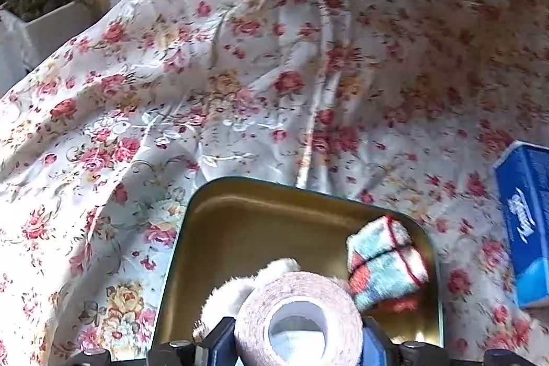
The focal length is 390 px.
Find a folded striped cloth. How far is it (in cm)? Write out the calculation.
Pixel: (383, 269)
Edge pixels: (383, 216), (390, 310)
Size in the image = √((390 - 383)² + (310 - 216)²) = 94 px
Actual size ≈ 7.1 cm
Distance from the camera = focal length · actual size / size in the image = 390 · 7.1 / 94 = 29.5 cm
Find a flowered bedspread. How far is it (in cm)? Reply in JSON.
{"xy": [244, 77], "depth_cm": 34.2}
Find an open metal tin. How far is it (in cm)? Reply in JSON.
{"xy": [213, 229], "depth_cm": 29.7}
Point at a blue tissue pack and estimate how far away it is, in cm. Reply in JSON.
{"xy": [546, 220], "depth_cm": 30.6}
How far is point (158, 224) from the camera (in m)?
0.291
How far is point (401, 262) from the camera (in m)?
0.272
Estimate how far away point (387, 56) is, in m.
0.347
